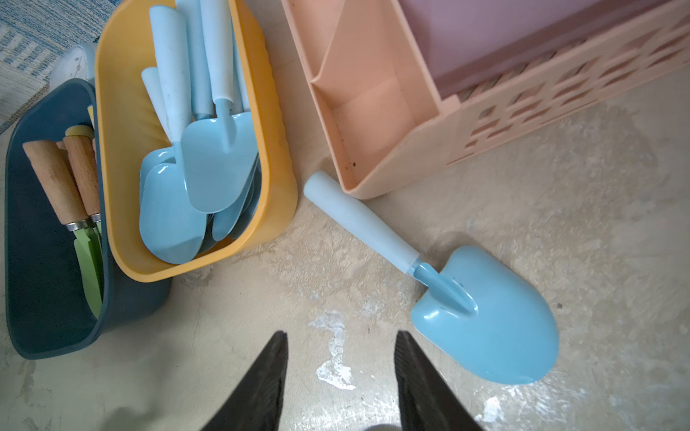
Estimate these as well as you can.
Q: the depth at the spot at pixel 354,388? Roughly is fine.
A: 20 centimeters.
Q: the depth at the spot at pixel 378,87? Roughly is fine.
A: 20 centimeters.
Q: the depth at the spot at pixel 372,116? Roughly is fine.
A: 20 centimeters.
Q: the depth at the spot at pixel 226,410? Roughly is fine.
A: 6 centimeters.
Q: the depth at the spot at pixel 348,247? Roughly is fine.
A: 21 centimeters.
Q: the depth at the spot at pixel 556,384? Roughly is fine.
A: 16 centimeters.
